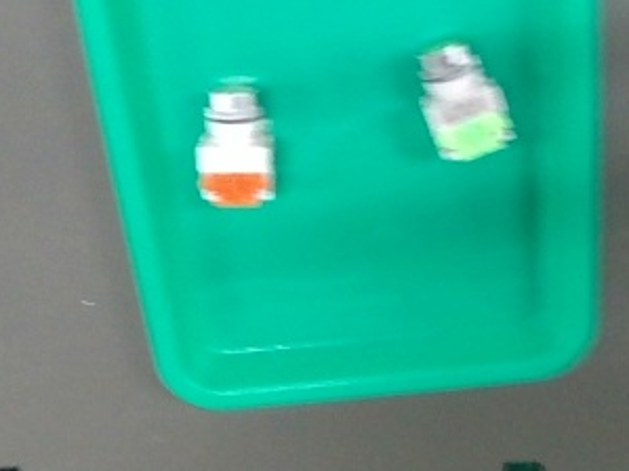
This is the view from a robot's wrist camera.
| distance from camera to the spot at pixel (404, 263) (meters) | 0.50 |
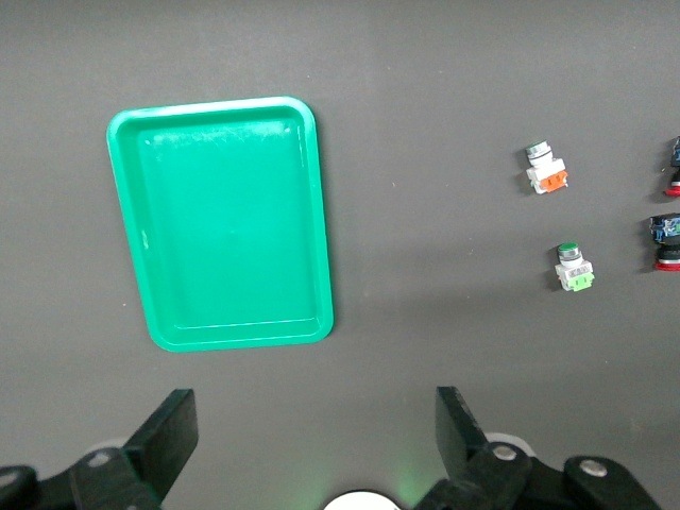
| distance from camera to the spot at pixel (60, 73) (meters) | 0.52 |
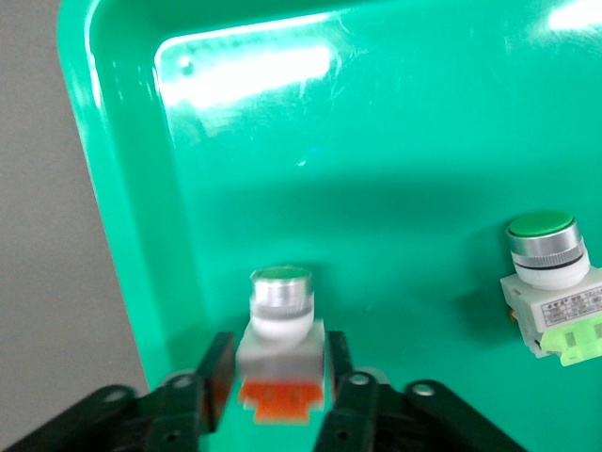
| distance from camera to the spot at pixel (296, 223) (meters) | 0.18 |
